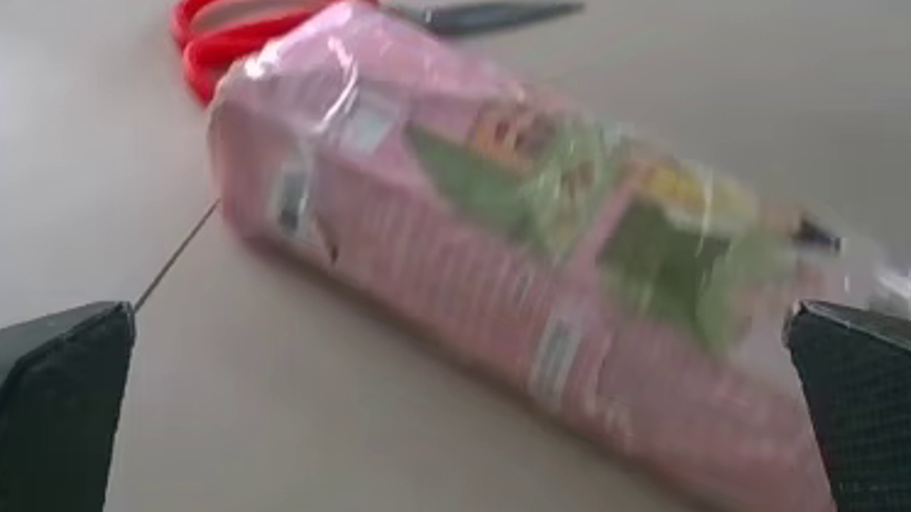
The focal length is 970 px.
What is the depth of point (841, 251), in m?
0.226
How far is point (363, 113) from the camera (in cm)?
25.8
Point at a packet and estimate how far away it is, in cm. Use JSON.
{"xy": [557, 278], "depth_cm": 23.3}
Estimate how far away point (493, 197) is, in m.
0.241
